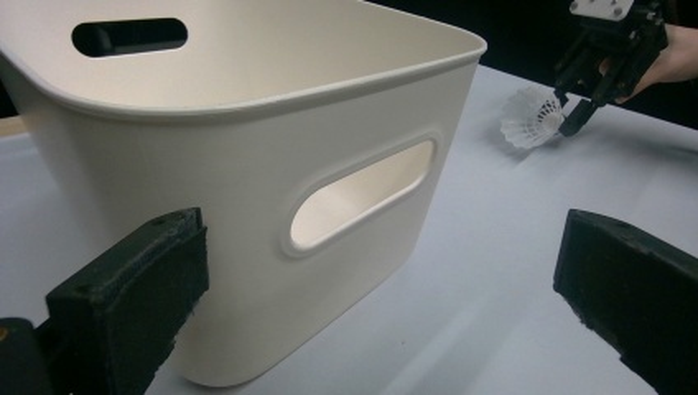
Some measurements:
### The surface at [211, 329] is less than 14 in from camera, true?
yes

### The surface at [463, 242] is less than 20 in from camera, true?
yes

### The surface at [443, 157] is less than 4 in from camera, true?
no

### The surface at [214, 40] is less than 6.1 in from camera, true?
no

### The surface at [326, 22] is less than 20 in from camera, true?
yes

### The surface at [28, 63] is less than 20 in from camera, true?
yes

